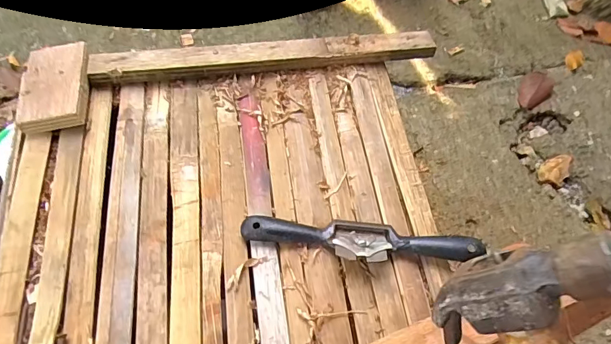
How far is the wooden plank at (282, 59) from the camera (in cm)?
46.4
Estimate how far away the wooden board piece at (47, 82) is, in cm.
41.9
